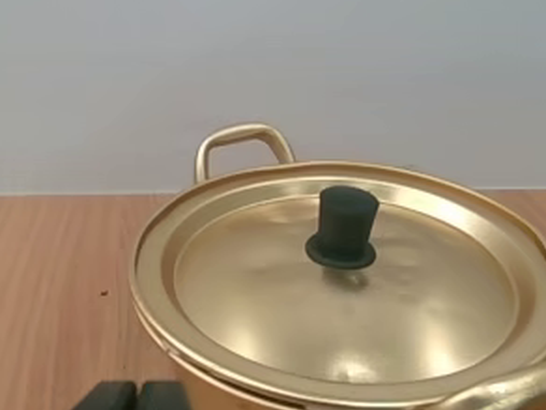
Of the pair the black knob near (341,225) and point (451,57), the one farther out is point (451,57).
The depth of point (333,309) is 0.263m.
Point (517,190) lies at roughly 0.520m from the camera.
Of point (68,176) and point (440,377), the one sitting further away is point (68,176).
